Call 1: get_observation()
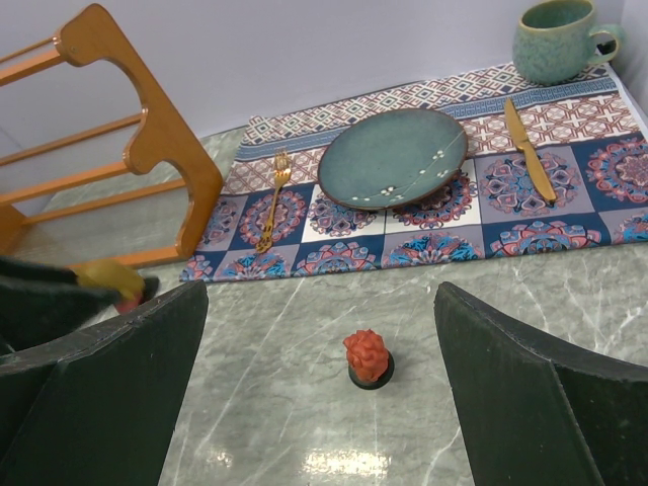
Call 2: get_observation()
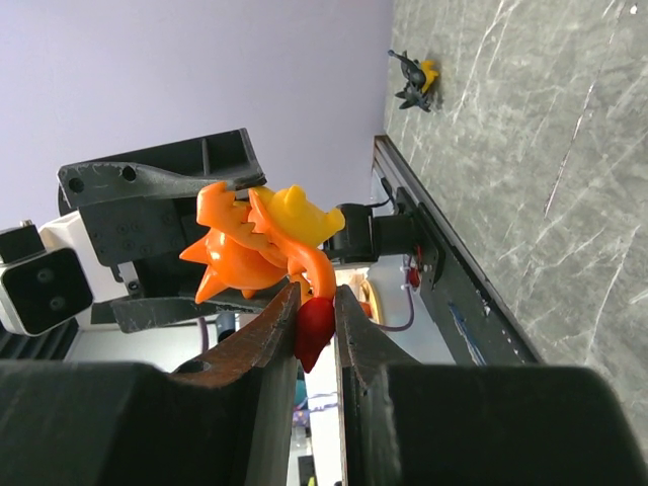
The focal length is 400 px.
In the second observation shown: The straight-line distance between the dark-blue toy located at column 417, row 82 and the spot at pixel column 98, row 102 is fifty-eight centimetres.
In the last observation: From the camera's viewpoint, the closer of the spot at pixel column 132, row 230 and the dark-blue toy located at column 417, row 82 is the spot at pixel column 132, row 230.
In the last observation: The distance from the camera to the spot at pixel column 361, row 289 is one hundred two centimetres.
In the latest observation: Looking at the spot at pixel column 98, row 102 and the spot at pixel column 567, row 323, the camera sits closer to the spot at pixel column 567, row 323.
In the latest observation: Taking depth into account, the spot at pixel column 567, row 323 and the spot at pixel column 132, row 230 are thirty-one centimetres apart.
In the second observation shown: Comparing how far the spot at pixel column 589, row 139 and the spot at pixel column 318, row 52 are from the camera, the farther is the spot at pixel column 318, row 52.
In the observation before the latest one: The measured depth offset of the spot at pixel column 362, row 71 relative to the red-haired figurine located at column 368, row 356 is thirty-seven centimetres.
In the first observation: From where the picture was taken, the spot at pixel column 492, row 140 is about fifty-five centimetres away.
